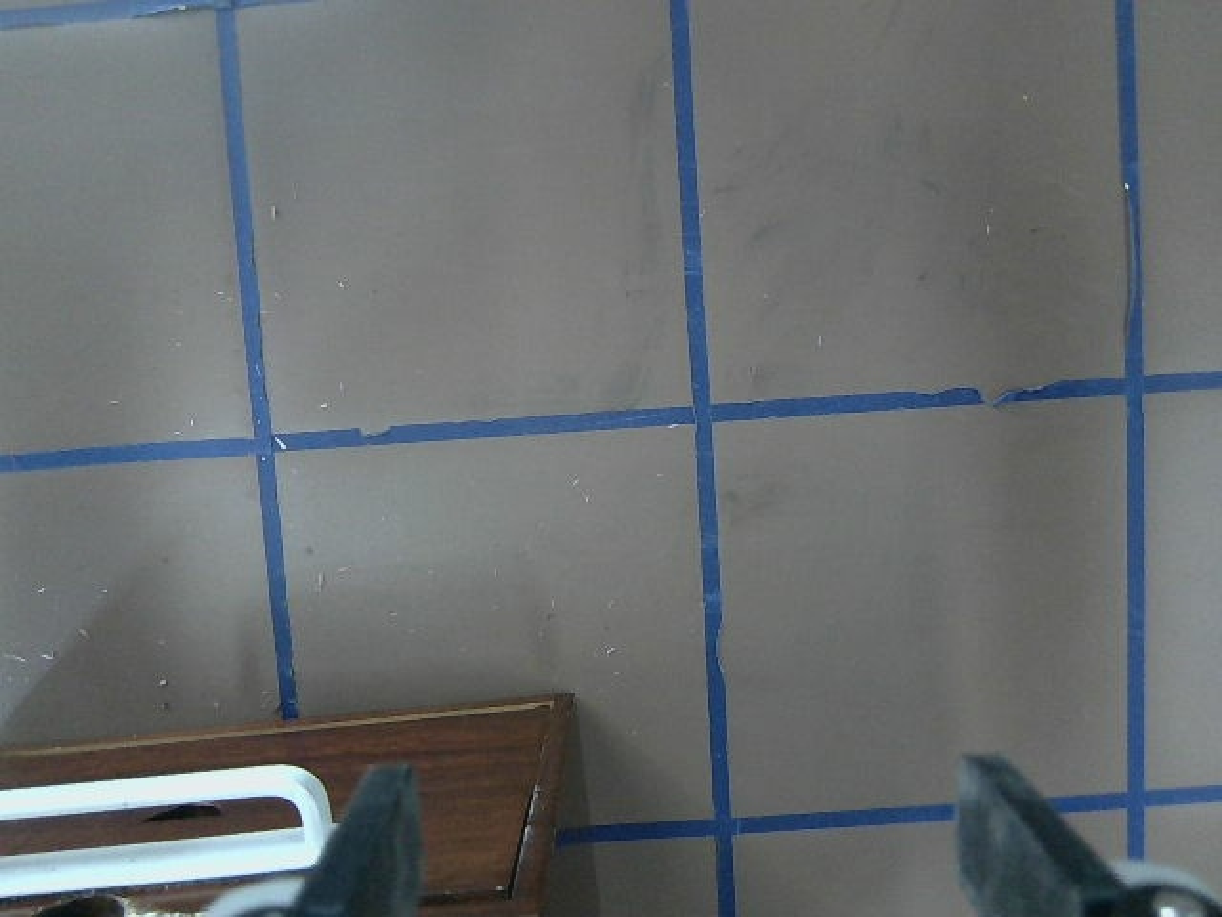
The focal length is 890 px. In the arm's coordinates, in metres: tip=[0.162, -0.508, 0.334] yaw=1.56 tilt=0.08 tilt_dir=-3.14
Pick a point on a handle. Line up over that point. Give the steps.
Handle: pixel (291, 849)
Going straight down, the gripper lands at: (643, 548)
Gap right in the picture ≈ -0.152 m
Gap up in the picture ≈ -0.107 m
Picture right, in the arm's axes = (cos(yaw), sin(yaw)) = (cos(1.56), sin(1.56)) = (0.011, 1.000)
Picture up, in the arm's axes = (-sin(yaw), cos(yaw)) = (-1.000, 0.011)
Move = gap right · picture right + gap up · picture up = -0.152 · (0.011, 1.000) + (-0.107) · (-1.000, 0.011) = (0.105, -0.153) m
Goal = tip + move = (0.162, -0.508) + (0.105, -0.153) = (0.267, -0.661) m
Distance to move = √(0.105² + (-0.153)²) = 0.186 m
Already lined up (within 0.02 m)? 0.186 ≥ 0.02, so no
